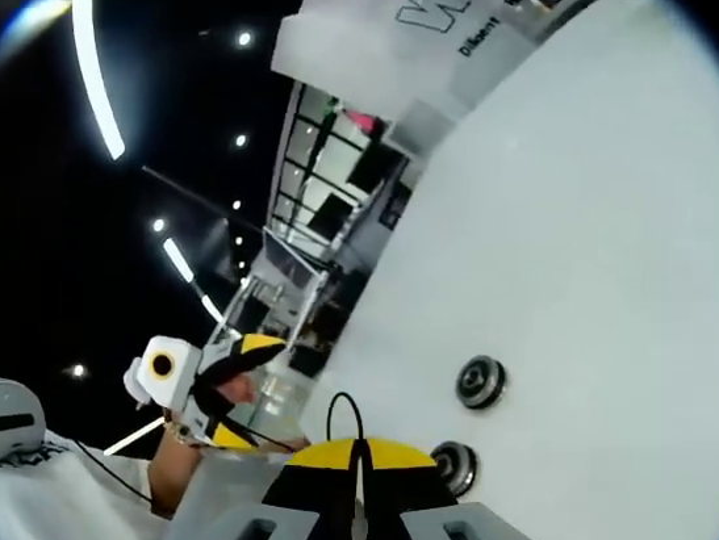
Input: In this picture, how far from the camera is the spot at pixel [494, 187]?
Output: 15.3 inches
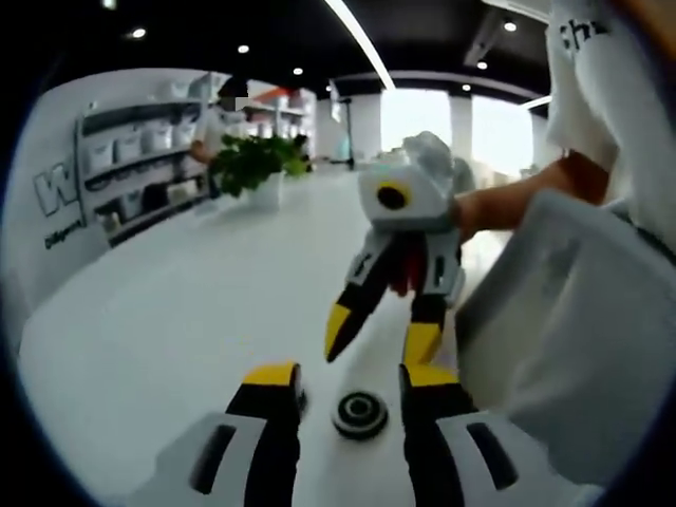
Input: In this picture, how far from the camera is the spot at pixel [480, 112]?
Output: 141.5 inches
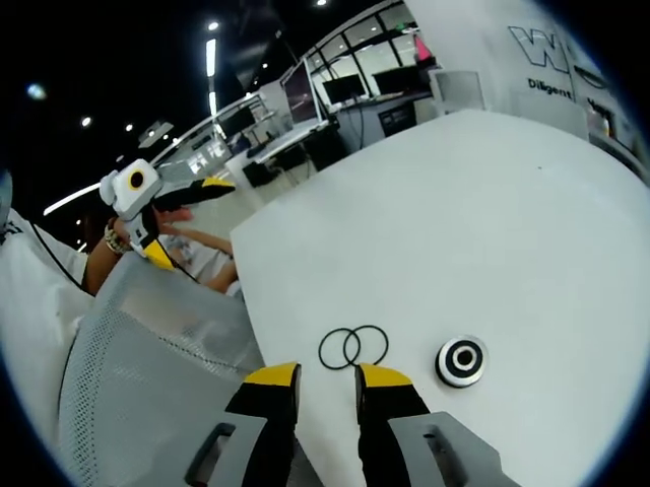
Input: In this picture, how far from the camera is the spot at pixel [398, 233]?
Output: 10.8 inches
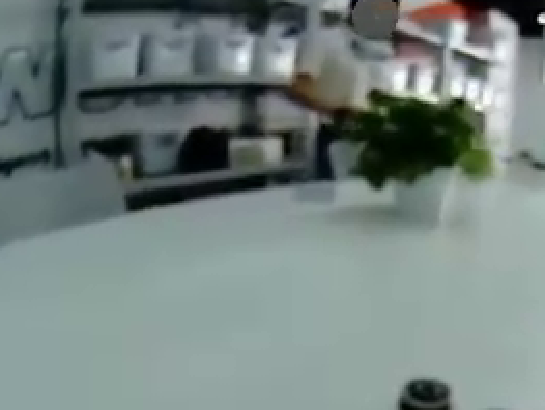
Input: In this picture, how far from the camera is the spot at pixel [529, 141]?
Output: 185.0 inches
